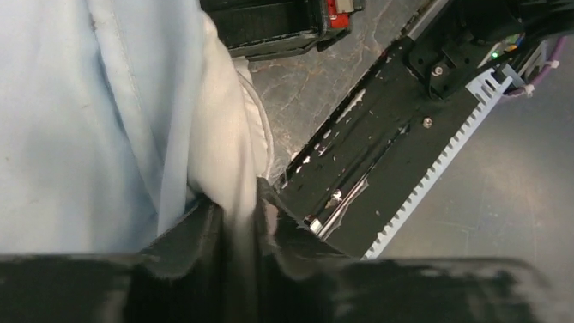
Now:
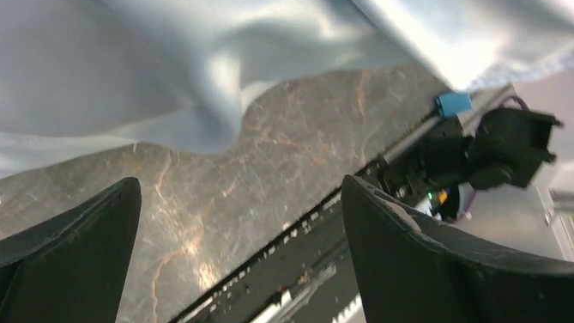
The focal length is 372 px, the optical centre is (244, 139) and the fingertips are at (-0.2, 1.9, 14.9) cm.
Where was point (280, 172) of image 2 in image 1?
[271, 101]
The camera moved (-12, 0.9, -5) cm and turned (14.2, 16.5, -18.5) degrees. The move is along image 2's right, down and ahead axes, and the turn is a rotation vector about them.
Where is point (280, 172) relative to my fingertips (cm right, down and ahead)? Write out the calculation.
Match in image 1: (271, 101)
Lens distortion: small
With the camera's turn undone = (271, 101) rotated by (-14.2, -16.5, 18.5) degrees = (160, 186)
Parallax in x = 160 - 280 = -120 px
Pixels from centre = 160 - 244 = -84 px
Depth = (focal length · move right - pixels from centre · move ahead) / parallax = (372 · (-12) - (-84) · (-5)) / (-120) = (-4464 - 420) / (-120) = -4884 / (-120) = 40.7 cm
Right of the camera = (x - centre x) · depth / focal length = (280 - 244) · 40.7 / 372 = 3.9 cm
Down from the camera = (y - centre y) · depth / focal length = (172 - 139) · 40.7 / 372 = 3.6 cm
Offset = (right, down, depth) - fingertips = (3.9, 3.6, 40.7) - (-0.2, 1.9, 14.9) = (4.1, 1.7, 25.8) cm
Would the fingertips close on that exact spot? no
